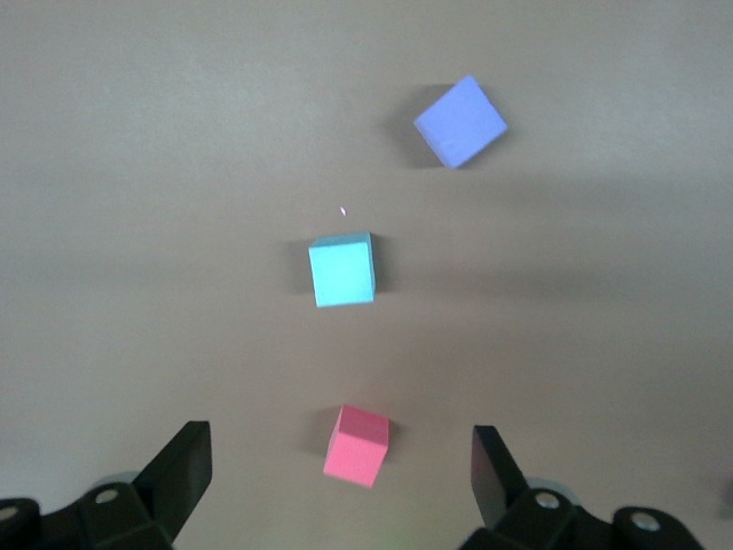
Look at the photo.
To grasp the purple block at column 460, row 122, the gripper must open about 7 centimeters.
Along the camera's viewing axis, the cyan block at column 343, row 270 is 45 centimeters out.
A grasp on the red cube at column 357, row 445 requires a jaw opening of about 7 centimeters.
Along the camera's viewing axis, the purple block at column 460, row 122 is 40 centimeters out.
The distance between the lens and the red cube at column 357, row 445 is 51 centimeters.
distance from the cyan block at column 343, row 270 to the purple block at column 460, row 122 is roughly 18 centimeters
